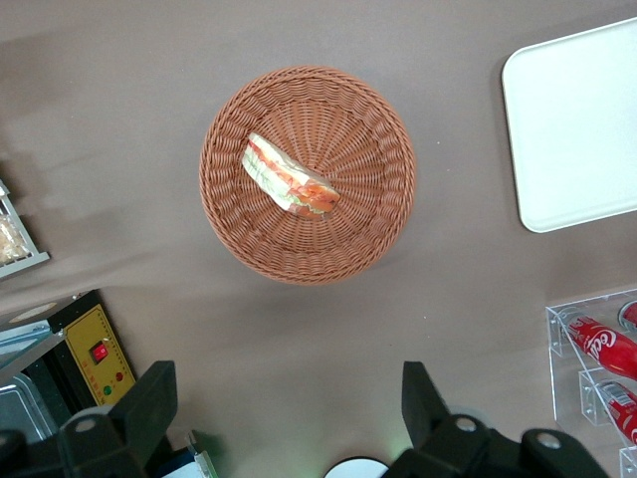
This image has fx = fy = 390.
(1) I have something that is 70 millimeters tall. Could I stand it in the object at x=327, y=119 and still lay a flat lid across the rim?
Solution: No.
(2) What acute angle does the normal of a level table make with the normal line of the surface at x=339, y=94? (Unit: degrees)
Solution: 61°.
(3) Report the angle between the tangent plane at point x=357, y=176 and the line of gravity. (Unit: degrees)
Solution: 88°.
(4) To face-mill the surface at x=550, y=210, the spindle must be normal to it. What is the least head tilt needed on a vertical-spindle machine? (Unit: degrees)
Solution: 1°.
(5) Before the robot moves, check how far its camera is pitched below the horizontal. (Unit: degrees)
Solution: 77°.
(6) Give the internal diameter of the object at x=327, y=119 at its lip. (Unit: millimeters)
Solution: 274 millimeters.
